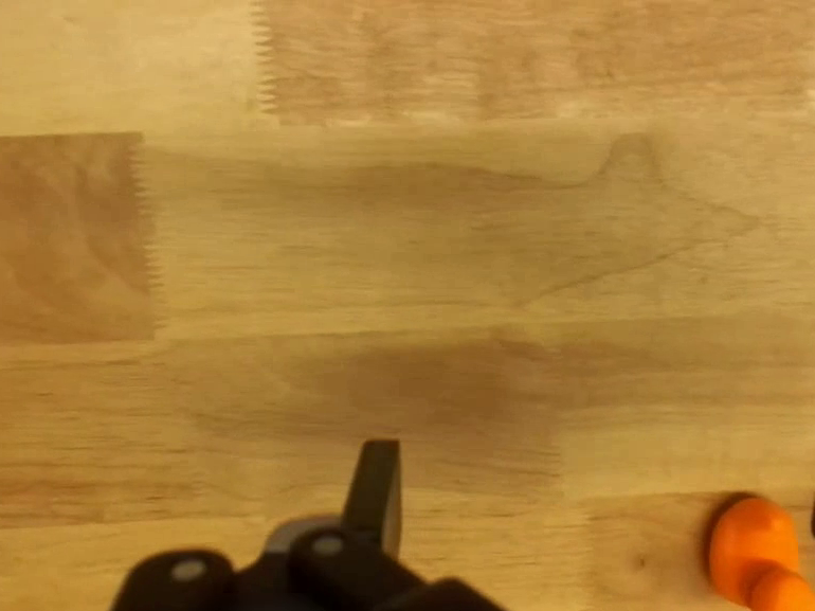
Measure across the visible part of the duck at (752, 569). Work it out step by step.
Physical size: about 3.8 cm
Opposite edges: (709, 582), (799, 557)
Apparent size = sqrt((799 - 709)^2 + (582 - 557)^2) = 93 px
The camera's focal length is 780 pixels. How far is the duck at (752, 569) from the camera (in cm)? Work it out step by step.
Distance from the camera = focal length * physical size / apparent size = 780 * 3.8 / 93 = 31.9 cm
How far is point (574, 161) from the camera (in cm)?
29.4
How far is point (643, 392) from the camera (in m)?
0.324
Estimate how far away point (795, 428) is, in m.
0.333
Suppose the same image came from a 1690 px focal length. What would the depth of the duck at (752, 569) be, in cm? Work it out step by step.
Distance from the camera = focal length * physical size / apparent size = 1690 * 3.8 / 93 = 69.1 cm
